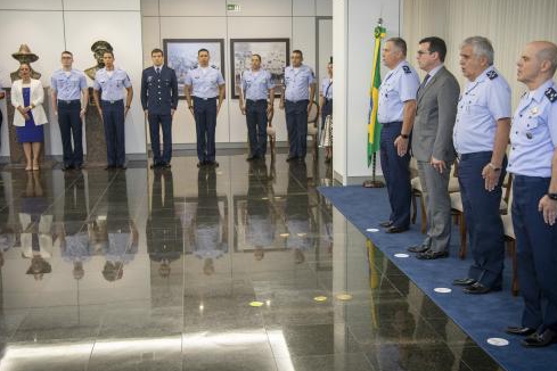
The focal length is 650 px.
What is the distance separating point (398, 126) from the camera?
6.20 metres

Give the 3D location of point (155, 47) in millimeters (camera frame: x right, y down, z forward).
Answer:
(-2468, -2777, 13078)

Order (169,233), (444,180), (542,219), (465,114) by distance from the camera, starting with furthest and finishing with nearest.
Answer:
1. (169,233)
2. (444,180)
3. (465,114)
4. (542,219)

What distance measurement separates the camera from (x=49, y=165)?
446 inches

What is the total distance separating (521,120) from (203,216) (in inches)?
168

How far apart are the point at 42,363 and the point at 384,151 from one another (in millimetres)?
3799

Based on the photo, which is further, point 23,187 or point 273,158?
point 273,158

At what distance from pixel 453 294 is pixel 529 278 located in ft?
2.95

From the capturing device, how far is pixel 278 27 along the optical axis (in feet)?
43.7

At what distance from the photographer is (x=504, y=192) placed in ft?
19.3

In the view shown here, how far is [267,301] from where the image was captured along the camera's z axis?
4710mm

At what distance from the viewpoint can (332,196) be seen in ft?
27.3

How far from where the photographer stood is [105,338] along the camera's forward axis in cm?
409

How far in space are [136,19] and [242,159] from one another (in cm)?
316

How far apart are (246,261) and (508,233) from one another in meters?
2.18

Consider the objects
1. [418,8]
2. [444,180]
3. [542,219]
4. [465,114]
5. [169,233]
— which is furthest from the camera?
[418,8]

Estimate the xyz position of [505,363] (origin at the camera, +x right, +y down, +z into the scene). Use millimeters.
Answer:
(1261, 991, 3648)

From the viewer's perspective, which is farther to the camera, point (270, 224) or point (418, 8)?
point (418, 8)

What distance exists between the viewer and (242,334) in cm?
413

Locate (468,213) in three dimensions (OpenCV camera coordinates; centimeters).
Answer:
(141, 21, 484)

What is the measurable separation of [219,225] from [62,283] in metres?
2.11

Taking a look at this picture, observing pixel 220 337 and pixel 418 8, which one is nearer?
pixel 220 337

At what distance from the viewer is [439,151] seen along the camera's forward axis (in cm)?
514
